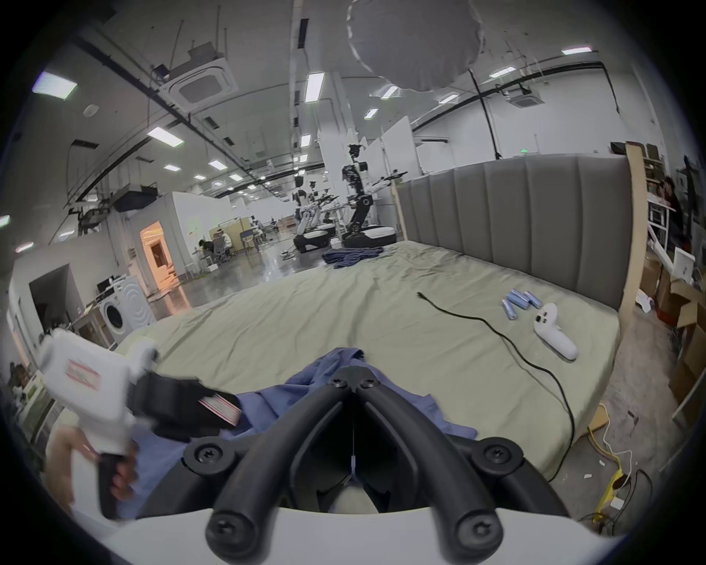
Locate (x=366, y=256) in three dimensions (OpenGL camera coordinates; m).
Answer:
(0.065, 0.135, -1.048)

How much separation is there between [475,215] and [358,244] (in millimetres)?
2025

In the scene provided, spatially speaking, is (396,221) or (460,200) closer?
(460,200)

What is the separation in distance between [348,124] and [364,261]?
6241 millimetres

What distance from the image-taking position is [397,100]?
5809mm

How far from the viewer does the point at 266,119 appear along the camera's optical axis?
17.668 ft

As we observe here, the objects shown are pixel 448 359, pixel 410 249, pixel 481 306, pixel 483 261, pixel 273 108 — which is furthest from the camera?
pixel 273 108

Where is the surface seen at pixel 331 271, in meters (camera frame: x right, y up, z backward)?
(-0.101, 0.052, -0.960)

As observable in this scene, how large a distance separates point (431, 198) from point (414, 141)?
6.644 feet

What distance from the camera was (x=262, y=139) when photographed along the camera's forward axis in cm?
609.0

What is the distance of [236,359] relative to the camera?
44.7 cm

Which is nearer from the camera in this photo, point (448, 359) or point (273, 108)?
point (448, 359)

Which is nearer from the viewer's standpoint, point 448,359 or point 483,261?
point 448,359

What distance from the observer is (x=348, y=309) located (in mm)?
578

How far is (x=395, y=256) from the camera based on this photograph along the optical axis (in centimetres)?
94.9

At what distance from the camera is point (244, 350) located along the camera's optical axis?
0.48m

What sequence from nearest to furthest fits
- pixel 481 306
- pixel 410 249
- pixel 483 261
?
pixel 481 306 < pixel 483 261 < pixel 410 249

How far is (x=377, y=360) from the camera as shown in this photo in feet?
1.21

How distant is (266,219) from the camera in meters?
6.71

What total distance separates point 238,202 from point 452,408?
27.041ft

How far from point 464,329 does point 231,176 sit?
28.023ft

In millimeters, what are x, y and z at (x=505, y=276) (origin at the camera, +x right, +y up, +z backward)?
(456, 21, -520)

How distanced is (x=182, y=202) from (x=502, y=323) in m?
8.17
